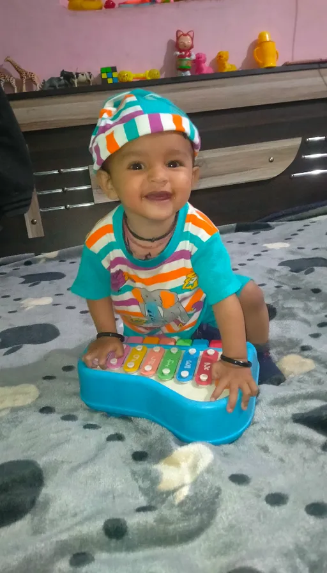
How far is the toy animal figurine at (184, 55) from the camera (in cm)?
198.8
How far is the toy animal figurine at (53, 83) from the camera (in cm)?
185.2
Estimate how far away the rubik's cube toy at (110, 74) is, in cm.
189.6
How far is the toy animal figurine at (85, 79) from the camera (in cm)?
189.8
